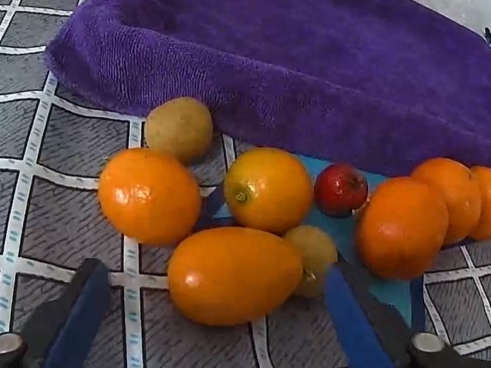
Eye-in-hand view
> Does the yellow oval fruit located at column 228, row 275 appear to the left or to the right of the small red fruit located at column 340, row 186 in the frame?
Left.
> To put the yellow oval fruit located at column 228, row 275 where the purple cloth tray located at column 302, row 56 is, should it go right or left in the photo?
Right.
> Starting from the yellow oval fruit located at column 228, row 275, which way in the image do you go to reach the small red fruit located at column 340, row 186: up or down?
Up.
